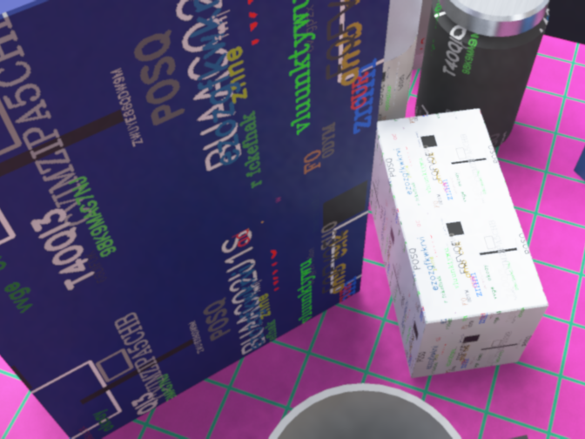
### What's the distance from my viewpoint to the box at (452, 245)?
Roughly 40.4 cm

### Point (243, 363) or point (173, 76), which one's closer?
Point (173, 76)

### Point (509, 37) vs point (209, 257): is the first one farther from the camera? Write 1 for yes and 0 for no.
1

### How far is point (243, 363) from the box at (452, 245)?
Roughly 13.6 cm

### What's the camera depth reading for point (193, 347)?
Roughly 40.6 cm

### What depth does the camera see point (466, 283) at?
Roughly 39.2 cm

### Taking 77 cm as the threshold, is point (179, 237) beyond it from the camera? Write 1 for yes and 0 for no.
0

